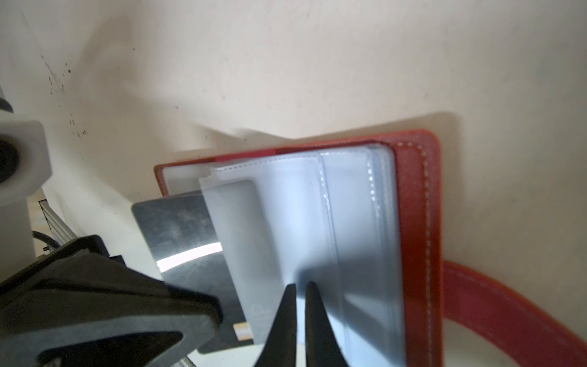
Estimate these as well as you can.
**Does hugging the left side of the frame give more or less clearance from the card located at (177, 228) than hugging the right side?**
less

**Want the holder located at (416, 222) closer to the image centre? Push it from which side, left or right?**
right

